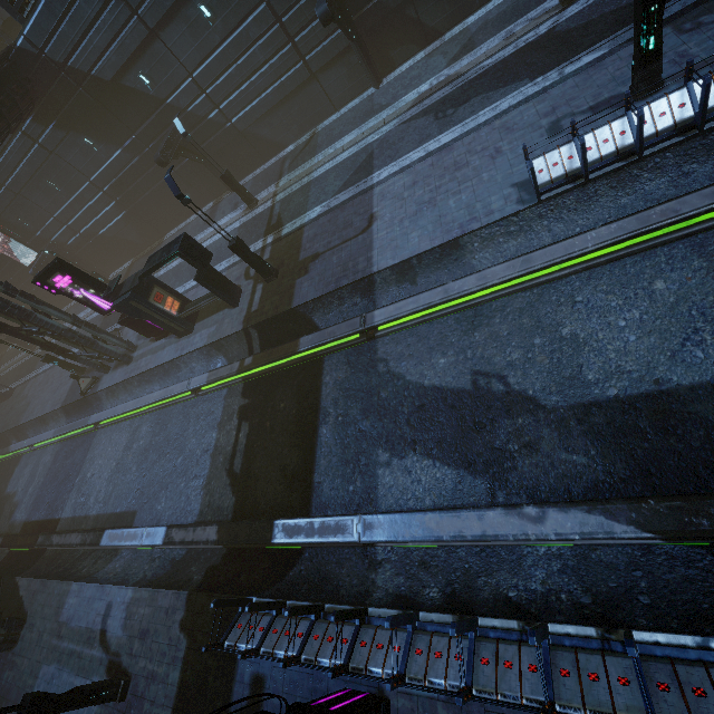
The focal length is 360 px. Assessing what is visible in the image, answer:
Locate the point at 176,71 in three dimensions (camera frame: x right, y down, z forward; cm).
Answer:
(-1028, -1627, 2038)

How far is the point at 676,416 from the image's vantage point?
7344 millimetres

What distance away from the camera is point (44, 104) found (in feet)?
71.5

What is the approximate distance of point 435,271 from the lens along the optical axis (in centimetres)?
1226

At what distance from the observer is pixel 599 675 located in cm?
524

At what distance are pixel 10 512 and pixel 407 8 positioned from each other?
127 ft

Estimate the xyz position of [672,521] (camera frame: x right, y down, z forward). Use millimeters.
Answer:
(5442, 2841, 6164)

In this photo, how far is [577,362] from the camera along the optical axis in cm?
886

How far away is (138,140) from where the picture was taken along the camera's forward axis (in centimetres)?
2356

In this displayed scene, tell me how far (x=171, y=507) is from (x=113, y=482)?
6016 mm

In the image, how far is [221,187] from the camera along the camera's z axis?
26.5 metres

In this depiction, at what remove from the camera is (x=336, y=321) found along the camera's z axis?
14.3 m

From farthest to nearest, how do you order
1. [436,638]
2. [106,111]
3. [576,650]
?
1. [106,111]
2. [436,638]
3. [576,650]

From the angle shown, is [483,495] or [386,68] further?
[386,68]

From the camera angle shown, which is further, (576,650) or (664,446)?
(664,446)

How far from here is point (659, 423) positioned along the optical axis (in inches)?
293

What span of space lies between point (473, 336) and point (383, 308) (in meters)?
3.25

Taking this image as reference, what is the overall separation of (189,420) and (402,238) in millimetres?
12996

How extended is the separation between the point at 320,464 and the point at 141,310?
1239cm

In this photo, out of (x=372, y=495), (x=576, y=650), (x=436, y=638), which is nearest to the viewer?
(x=576, y=650)

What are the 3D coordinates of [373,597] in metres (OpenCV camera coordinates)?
(0.37, 5.57, 8.27)

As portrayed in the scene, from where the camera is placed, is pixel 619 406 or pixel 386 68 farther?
pixel 386 68

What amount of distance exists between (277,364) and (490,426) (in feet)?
30.0
